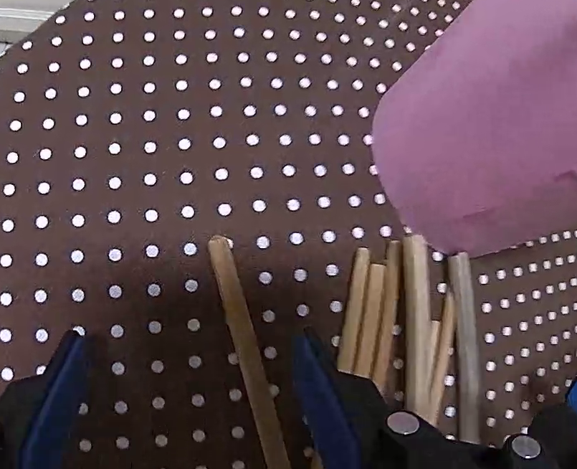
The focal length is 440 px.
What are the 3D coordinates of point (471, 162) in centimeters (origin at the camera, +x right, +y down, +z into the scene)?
(5.5, -2.0, 12.2)

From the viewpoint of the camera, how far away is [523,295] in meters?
0.175

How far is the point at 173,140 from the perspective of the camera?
0.456 feet

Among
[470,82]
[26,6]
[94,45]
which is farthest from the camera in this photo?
[26,6]

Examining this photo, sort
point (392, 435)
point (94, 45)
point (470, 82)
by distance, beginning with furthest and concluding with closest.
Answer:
1. point (94, 45)
2. point (470, 82)
3. point (392, 435)

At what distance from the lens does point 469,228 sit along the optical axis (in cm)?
14.4

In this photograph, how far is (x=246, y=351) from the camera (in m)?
0.129

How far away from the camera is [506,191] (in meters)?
0.119

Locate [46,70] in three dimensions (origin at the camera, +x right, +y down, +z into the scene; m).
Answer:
(-0.082, -0.058, 0.130)

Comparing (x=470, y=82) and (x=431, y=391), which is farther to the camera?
(x=431, y=391)

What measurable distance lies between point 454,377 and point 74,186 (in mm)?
150

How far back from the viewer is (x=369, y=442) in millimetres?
79

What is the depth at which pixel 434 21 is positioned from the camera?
0.647 feet

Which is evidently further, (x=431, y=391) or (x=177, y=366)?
(x=431, y=391)

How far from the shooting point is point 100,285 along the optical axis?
0.399 feet

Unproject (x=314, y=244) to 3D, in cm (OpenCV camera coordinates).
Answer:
(0.9, 0.3, 14.6)

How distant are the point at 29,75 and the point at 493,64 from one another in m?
0.146

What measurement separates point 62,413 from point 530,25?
14.0 cm

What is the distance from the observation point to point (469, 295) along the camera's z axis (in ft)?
0.502

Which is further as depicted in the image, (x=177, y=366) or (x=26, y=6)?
(x=26, y=6)

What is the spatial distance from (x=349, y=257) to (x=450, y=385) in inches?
2.51

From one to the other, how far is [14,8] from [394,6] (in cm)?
79.9

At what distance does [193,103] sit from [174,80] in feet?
0.037
